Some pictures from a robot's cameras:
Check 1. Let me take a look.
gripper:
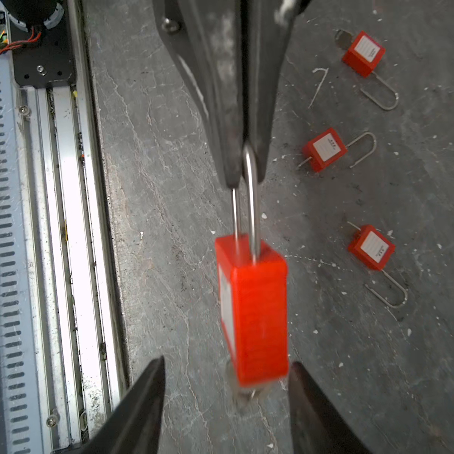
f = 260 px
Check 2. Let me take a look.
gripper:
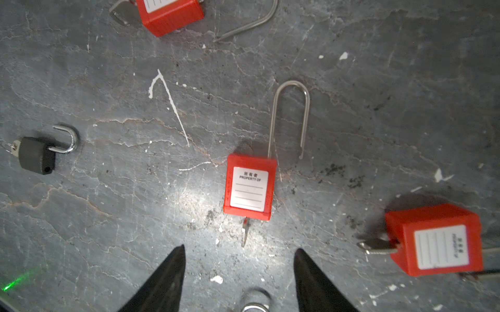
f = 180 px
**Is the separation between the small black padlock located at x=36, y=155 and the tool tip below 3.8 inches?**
No

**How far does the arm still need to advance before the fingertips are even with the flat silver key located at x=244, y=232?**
Still 2 inches.

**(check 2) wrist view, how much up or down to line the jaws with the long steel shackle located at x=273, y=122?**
Looks like 2 inches up.

